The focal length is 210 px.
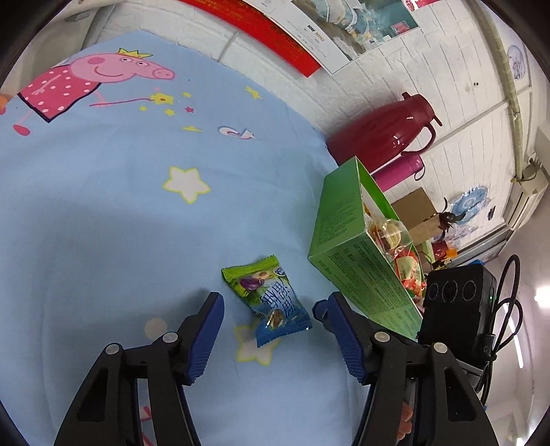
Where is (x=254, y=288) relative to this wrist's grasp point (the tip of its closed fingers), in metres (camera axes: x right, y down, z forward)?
(-0.014, -0.004, 0.004)

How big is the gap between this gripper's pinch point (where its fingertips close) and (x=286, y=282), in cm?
2.1

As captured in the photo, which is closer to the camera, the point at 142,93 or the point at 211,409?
the point at 211,409

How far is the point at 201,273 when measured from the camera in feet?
0.43

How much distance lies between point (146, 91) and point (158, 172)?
12.5cm

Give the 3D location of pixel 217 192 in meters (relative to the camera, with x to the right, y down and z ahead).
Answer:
(-0.050, -0.042, 0.172)

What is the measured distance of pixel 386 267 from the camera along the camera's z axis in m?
0.19

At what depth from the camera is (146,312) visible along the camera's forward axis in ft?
0.32

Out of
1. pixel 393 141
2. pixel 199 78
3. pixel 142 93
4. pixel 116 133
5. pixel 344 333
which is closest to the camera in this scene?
pixel 344 333

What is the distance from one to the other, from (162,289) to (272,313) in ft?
0.23

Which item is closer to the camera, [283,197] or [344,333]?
[344,333]

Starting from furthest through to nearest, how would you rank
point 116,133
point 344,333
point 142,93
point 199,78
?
1. point 199,78
2. point 142,93
3. point 116,133
4. point 344,333

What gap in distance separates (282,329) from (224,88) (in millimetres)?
351

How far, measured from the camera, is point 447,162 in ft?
2.00

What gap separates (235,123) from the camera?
0.799 feet

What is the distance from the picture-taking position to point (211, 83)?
0.835 feet

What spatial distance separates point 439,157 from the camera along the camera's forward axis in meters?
0.59

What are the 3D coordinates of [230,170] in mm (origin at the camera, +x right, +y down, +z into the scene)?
(-44, -70, 196)

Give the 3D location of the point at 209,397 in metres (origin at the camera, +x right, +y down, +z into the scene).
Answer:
(-0.040, 0.093, 0.097)

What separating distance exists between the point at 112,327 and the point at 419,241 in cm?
113.1

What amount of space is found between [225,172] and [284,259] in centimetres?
9.9

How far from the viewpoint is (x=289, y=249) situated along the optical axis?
206 mm

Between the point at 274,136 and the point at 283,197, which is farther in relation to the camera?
the point at 274,136

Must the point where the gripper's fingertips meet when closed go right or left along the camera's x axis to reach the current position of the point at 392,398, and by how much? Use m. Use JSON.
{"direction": "right", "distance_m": 0.035}

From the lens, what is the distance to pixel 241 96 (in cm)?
29.7

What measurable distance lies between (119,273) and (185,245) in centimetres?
5.0

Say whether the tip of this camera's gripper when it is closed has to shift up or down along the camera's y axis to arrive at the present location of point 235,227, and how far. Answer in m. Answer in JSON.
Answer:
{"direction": "up", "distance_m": 0.046}
